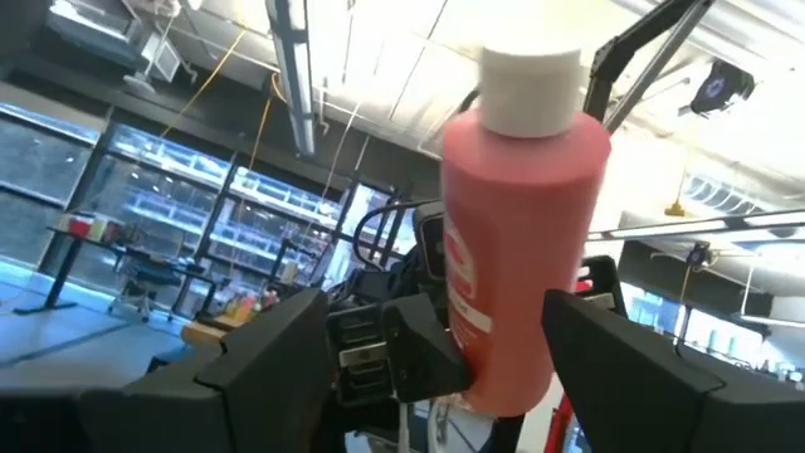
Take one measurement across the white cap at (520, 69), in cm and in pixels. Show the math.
True size ≈ 2.4 cm
Endpoints: (481, 69), (580, 69)
Apparent size = 580 - 481 = 99 px
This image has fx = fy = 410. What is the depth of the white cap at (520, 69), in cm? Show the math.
Depth = focal length · true size / apparent size = 410 · 2.4 / 99 = 9.9 cm
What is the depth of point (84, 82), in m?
4.22
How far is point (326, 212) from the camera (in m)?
4.67
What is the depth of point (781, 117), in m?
2.61
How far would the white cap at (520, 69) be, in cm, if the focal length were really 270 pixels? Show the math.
Depth = focal length · true size / apparent size = 270 · 2.4 / 99 = 6.5 cm
